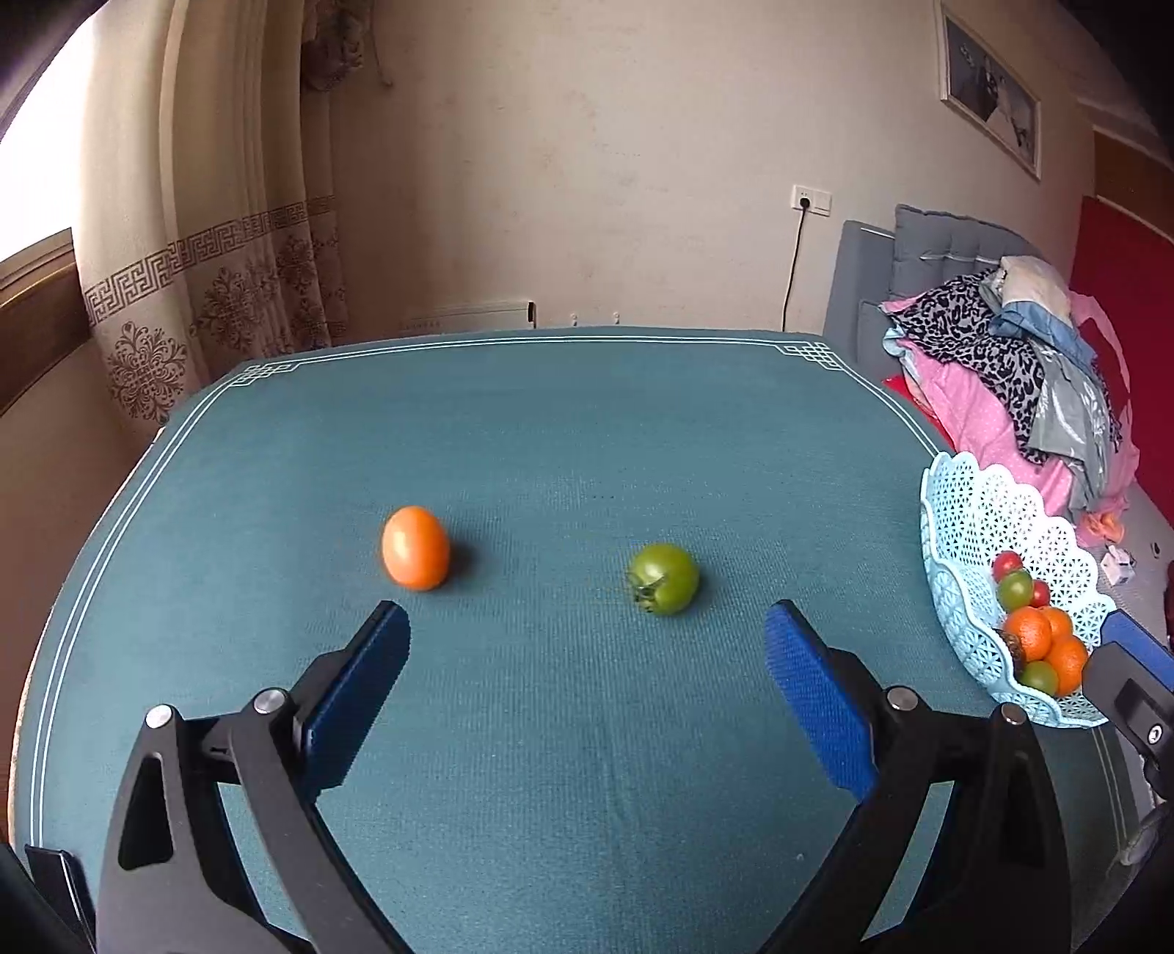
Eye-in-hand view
the green tomato at column 662, row 578 width (real) (cm)	3
depth reading for the curtain at column 221, row 279 (cm)	47
nearer of the orange fruit at column 415, row 547 and the teal table at column 558, row 771	teal table
distance the green tomato at column 662, row 578 to the curtain at column 221, row 279 (cm)	73
